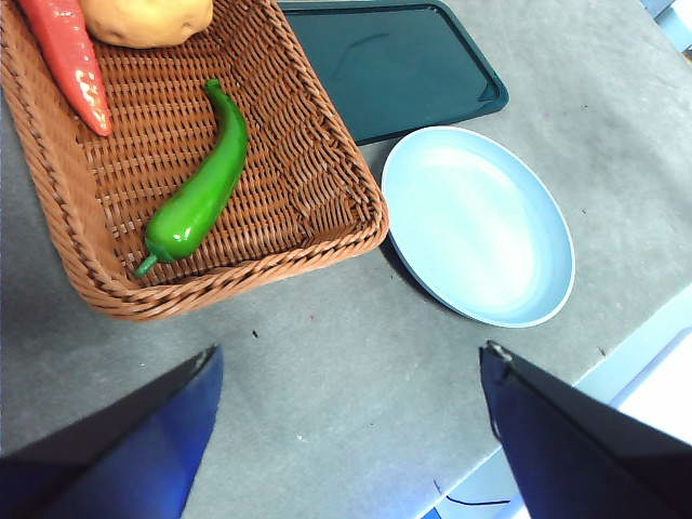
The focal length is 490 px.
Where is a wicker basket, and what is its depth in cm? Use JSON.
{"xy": [324, 162], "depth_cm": 35.7}
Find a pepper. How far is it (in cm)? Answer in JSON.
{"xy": [200, 189], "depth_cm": 30.7}
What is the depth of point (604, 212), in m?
0.546
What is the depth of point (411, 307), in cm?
38.3
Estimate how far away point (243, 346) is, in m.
0.316
